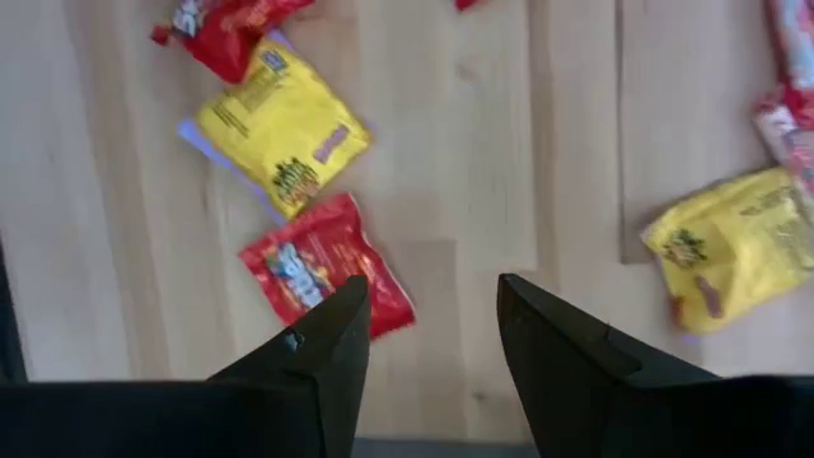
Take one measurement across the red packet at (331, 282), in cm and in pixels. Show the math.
Real size ≈ 6.9 cm
Opposite edges: (276, 314), (380, 255)
Size in the image = √((380 - 276)² + (314 - 255)²) = 120 px
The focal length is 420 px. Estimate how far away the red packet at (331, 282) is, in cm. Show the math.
Distance from the camera = focal length · real size / size in the image = 420 · 6.9 / 120 = 24.1 cm
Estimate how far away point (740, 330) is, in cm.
22.1
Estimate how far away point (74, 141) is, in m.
0.24
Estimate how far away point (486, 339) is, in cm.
23.3
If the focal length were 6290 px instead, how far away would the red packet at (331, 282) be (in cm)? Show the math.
Distance from the camera = focal length · real size / size in the image = 6290 · 6.9 / 120 = 361.7 cm
